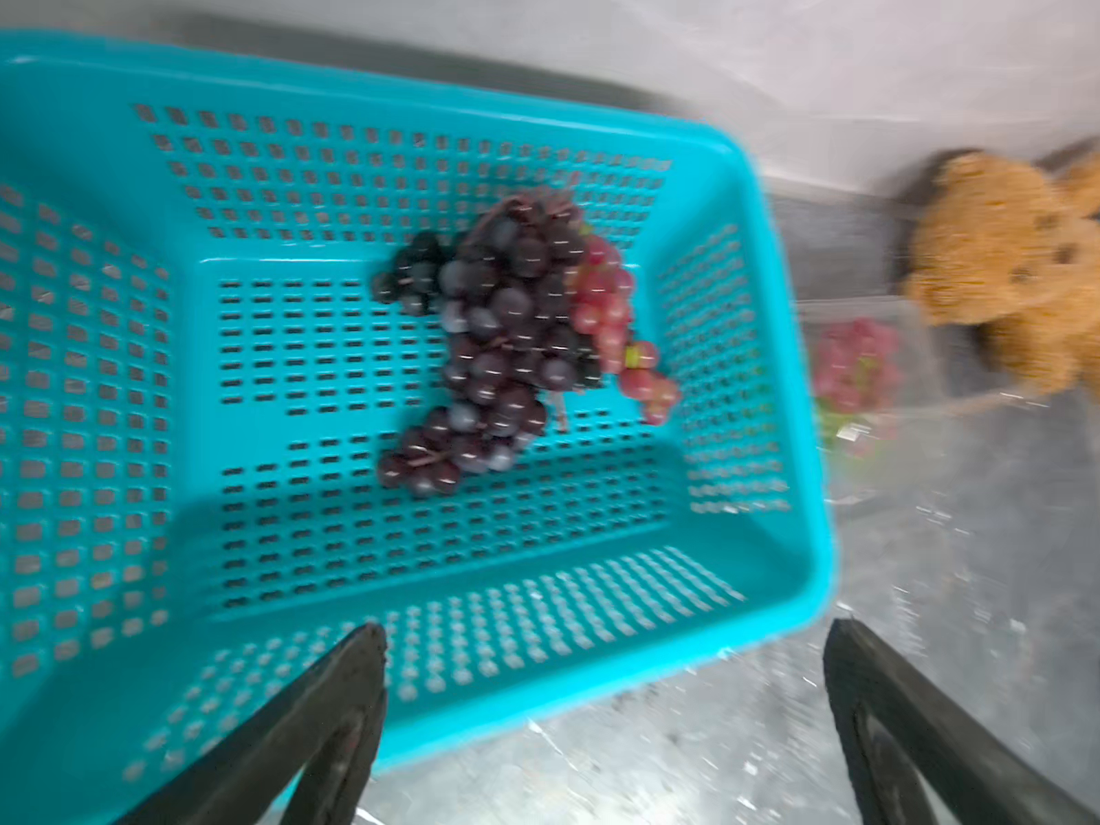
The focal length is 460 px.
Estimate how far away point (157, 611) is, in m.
0.208
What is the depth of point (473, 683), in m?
0.181
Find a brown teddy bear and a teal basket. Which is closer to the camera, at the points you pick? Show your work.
Brown teddy bear: pixel (1021, 267), depth ≈ 39.1 cm
Teal basket: pixel (187, 376), depth ≈ 24.1 cm
Compare the depths: 24.1 < 39.1
Answer: teal basket
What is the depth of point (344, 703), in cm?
8.1
